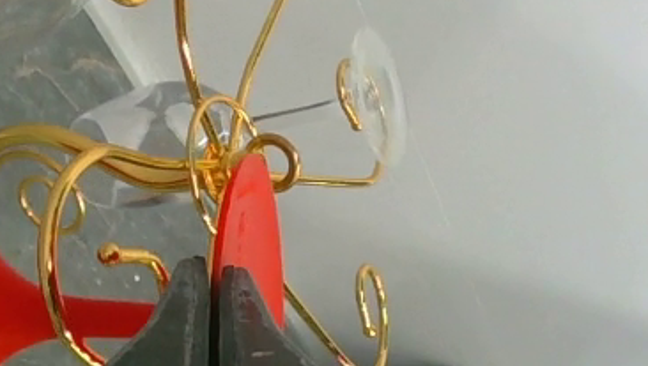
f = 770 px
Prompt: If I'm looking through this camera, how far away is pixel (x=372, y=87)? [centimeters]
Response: About 37.2 centimeters.

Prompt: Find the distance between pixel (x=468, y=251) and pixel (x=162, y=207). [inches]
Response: About 13.5 inches.

